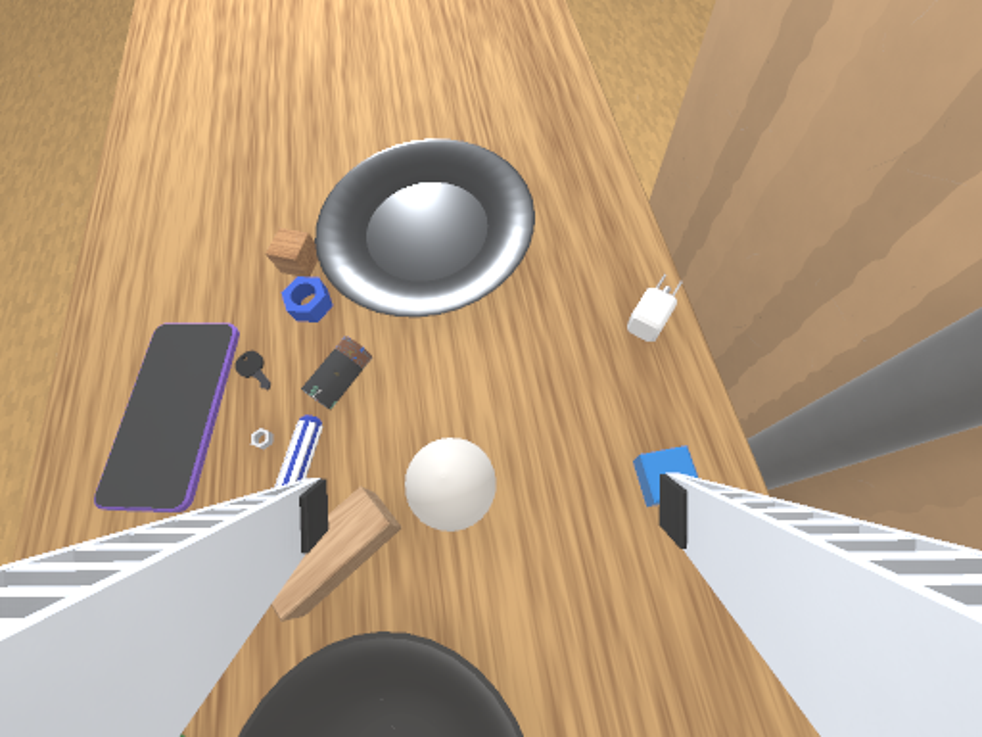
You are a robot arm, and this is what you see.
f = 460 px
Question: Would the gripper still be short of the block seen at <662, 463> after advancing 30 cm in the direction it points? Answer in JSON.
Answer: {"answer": false}

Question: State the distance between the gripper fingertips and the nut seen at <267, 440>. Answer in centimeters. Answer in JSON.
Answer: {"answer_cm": 25.6}

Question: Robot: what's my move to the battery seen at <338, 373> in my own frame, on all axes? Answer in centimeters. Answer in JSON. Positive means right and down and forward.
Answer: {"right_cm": -11.0, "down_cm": -2.3, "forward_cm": 19.7}

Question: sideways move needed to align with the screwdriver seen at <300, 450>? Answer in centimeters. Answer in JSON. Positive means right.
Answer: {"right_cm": -13.2}

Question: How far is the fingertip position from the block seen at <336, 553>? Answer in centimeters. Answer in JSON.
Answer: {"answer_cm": 18.2}

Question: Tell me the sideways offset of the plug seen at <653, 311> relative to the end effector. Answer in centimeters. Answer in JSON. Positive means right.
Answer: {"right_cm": 11.4}

